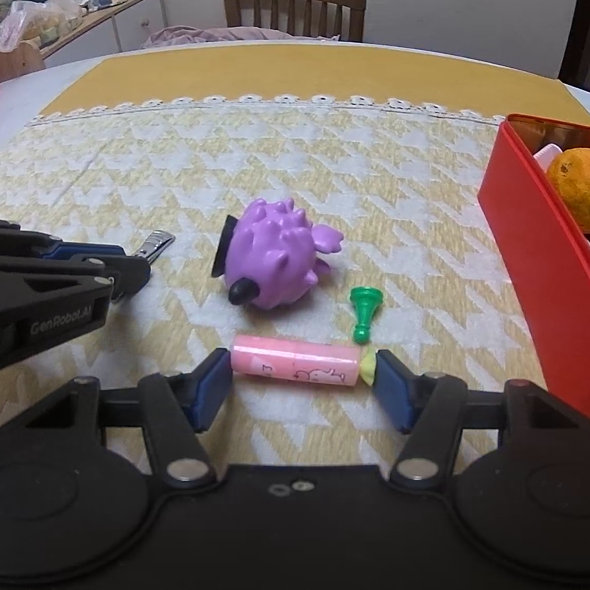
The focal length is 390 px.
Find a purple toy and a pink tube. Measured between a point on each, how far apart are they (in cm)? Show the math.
Purple toy: at (267, 260), depth ~ 16.6 cm
Pink tube: at (267, 357), depth ~ 14.2 cm
Gap in the image plane ~ 3.6 cm
Depth gap = 16.6 - 14.2 = 2.4 cm
Distance = sqrt(gap in the image plane**2 + depth gap**2) = sqrt(3.6**2 + 2.4**2) = 4.3 cm
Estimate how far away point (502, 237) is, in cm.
21.7
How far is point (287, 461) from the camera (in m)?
0.148
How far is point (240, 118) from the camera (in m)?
0.324
